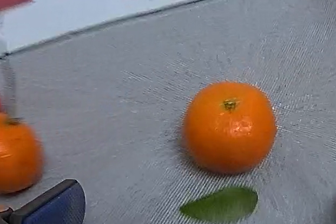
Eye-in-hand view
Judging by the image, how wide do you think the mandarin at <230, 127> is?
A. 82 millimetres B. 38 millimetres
B
